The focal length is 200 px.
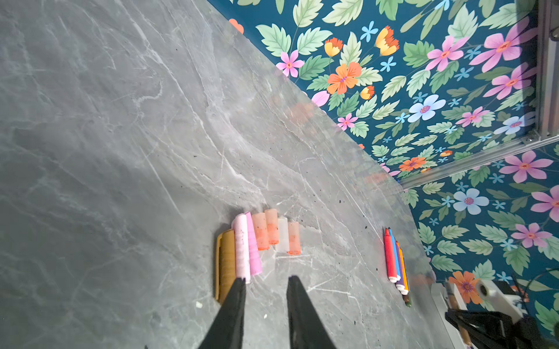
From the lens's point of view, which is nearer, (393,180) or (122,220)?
(122,220)

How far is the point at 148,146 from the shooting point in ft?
0.56

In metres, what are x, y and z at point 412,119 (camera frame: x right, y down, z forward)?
(0.427, -0.160, 0.575)

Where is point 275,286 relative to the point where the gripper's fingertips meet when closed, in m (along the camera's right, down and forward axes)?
(0.009, 0.059, 0.115)

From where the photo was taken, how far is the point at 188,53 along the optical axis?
0.812 feet

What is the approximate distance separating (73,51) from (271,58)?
0.35 m

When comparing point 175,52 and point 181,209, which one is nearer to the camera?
point 181,209

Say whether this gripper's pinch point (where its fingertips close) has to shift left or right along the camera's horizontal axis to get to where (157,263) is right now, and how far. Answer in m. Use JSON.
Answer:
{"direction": "left", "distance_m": 0.082}

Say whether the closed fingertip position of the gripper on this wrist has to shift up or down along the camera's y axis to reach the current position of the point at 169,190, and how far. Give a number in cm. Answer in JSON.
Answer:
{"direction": "up", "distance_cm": 4.0}

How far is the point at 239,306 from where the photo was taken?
0.07m

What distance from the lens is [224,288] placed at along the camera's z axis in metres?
0.16

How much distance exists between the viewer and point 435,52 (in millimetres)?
427

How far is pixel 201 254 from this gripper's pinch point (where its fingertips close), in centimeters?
9.5

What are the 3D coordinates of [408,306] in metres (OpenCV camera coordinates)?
(0.299, 0.258, 0.414)

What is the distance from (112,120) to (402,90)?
0.61 m

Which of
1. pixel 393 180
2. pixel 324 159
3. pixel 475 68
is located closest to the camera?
pixel 324 159

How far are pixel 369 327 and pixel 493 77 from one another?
2.008 feet

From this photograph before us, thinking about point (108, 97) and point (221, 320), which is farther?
point (108, 97)

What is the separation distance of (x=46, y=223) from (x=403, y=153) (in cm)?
85.5

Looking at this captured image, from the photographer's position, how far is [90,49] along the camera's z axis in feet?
0.55

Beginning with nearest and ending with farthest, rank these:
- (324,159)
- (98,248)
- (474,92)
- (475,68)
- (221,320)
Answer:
(221,320)
(98,248)
(324,159)
(475,68)
(474,92)

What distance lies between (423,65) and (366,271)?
0.45 m

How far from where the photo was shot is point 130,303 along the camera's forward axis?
0.420ft

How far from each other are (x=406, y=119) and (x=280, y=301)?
24.07 inches

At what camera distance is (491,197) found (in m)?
0.65

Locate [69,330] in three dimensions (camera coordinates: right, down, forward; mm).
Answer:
(-110, 79, 107)

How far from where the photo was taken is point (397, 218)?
60.0 cm
